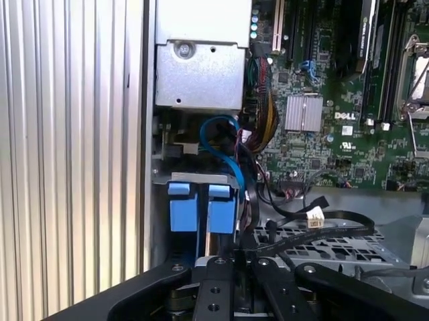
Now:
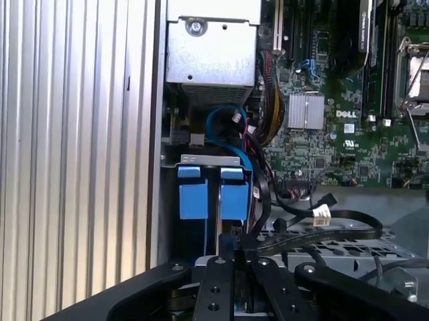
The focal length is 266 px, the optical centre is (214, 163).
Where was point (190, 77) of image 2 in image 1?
[178, 100]
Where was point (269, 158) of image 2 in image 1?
[265, 159]
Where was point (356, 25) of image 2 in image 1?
[357, 30]
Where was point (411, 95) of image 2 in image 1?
[414, 97]
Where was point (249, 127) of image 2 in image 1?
[244, 132]
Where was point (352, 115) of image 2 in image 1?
[351, 117]
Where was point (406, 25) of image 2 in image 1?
[415, 22]
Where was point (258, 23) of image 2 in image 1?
[246, 44]
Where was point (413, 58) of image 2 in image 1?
[420, 58]
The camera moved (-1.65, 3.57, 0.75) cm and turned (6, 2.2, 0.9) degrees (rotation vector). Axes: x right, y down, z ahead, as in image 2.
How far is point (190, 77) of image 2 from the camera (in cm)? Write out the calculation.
Same point in image 1: (178, 100)
Lens distortion: small
Corrected for the turn = (178, 100) rotated by (-6, -2.2, -0.9) degrees = (168, 129)
Disparity in y = 129 - 77 = 52 px
Pixels from centre = 129 - 163 = -34 px
Depth = (focal length · move down - pixels from centre · move ahead) / disparity = (266 · 3.57 - (-34) · 0.75) / 52 = (949.62 - (-25.5)) / 52 = 975.12 / 52 = 18.8 cm
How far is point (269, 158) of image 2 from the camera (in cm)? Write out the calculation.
Same point in image 1: (265, 159)
Lens distortion: small
Corrected for the turn = (265, 159) rotated by (-6, -2.2, -0.9) degrees = (255, 186)
Disparity in y = 186 - 158 = 28 px
Pixels from centre = 186 - 163 = 23 px
Depth = (focal length · move down - pixels from centre · move ahead) / disparity = (266 · 3.57 - 23 · 0.75) / 28 = (949.62 - 17.25) / 28 = 932.37 / 28 = 33.3 cm
